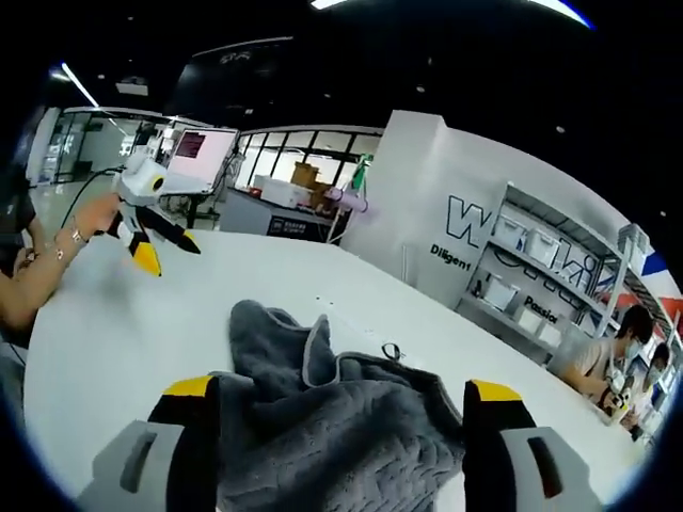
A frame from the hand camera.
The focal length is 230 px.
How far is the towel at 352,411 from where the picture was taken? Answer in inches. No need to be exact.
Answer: around 7 inches
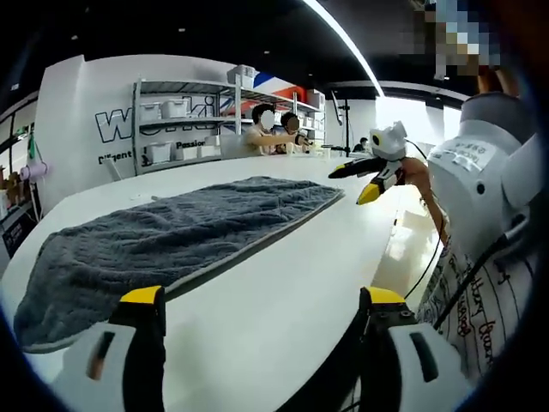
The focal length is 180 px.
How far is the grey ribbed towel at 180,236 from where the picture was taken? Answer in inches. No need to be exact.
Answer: around 9 inches
